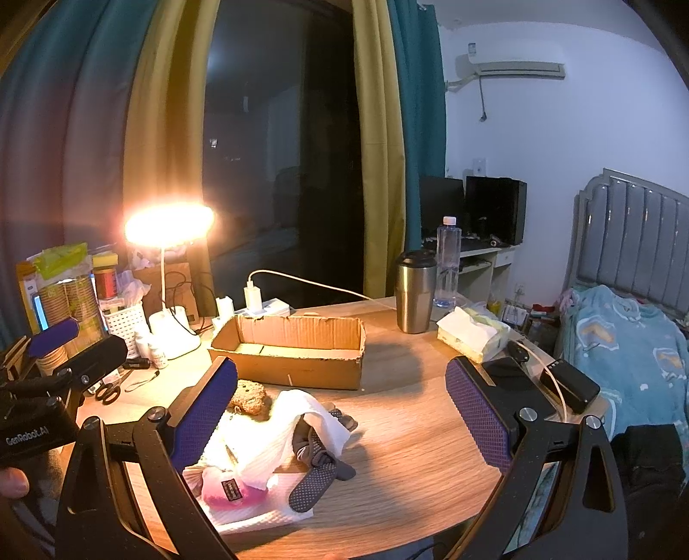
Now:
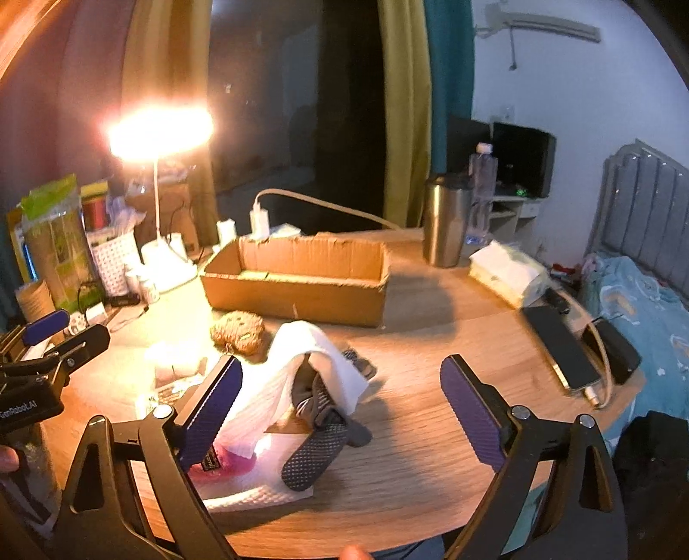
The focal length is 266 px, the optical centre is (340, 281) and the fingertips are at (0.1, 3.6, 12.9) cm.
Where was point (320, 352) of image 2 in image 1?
[313, 412]
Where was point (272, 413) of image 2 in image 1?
[279, 458]
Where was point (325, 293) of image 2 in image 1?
[314, 366]
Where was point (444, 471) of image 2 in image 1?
[413, 495]
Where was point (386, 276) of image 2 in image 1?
[362, 349]
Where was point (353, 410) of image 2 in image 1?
[340, 454]
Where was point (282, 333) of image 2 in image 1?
[281, 398]
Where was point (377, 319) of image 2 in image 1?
[357, 384]
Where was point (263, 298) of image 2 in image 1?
[263, 371]
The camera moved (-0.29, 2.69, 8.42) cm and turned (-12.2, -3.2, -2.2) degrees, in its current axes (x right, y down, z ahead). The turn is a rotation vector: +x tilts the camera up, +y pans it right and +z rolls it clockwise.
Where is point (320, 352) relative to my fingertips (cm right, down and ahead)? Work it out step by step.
Same point in image 1: (313, 412)
Lens distortion: small
Corrected for the turn = (313, 412) rotated by (12.2, 3.2, 2.2) degrees = (326, 346)
Shift in x = 326 − 320 = 6 px, too small to triangulate
Estimated depth ≈ 20.4 cm
Right of the camera ≈ -1.6 cm
Down from the camera ≈ 5.6 cm
Offset = (right, down, depth) − fingertips = (-1.6, 5.6, 20.4) − (0.1, 3.6, 12.9) = (-1.7, 2.0, 7.5) cm
Between the fingers? no
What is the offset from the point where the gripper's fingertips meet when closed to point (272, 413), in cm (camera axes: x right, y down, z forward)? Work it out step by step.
Same point in image 1: (279, 458)
Lens distortion: too large to triangulate
Estimated depth ≈ 18.9 cm
Right of the camera ≈ -5.4 cm
Down from the camera ≈ 10.6 cm
Offset = (right, down, depth) − fingertips = (-5.4, 10.6, 18.9) − (0.1, 3.6, 12.9) = (-5.5, 7.0, 6.0) cm
Between the fingers? no
